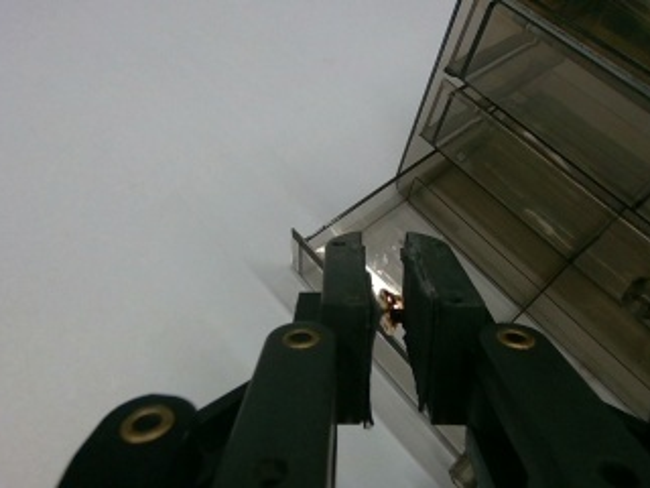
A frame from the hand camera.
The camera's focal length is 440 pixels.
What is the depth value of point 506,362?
about 2.5 inches

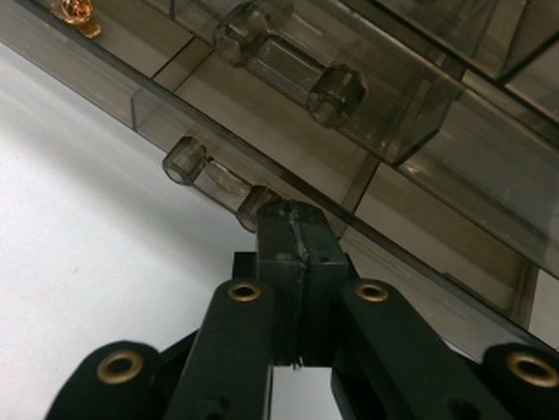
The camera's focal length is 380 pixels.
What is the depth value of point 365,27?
about 3.0 inches

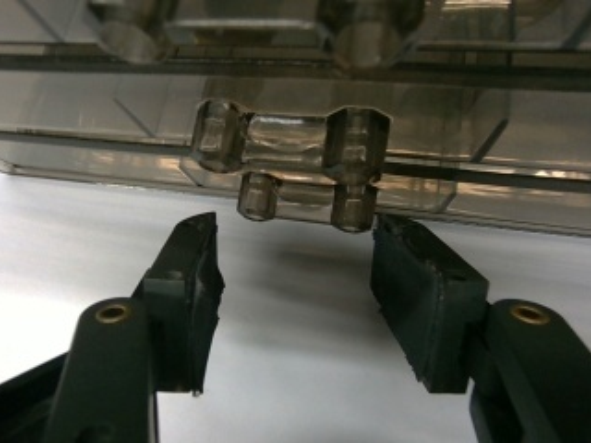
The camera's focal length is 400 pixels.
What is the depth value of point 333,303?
about 4.6 inches

